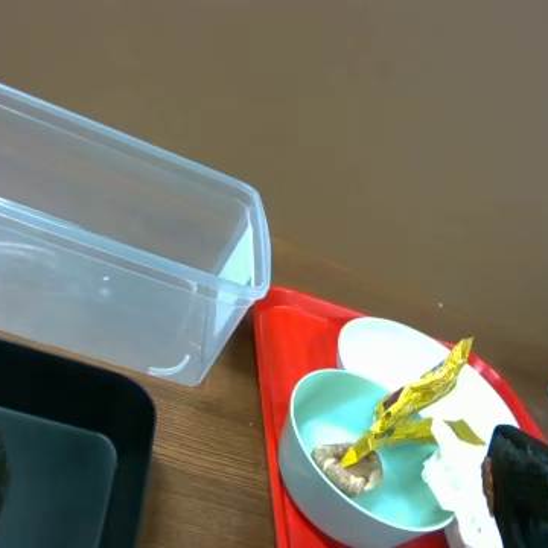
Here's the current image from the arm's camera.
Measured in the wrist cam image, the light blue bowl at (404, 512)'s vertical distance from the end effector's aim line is 19.6 centimetres down.
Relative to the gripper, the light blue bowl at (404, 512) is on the right.
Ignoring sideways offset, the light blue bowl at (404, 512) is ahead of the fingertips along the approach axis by 14.0 centimetres.
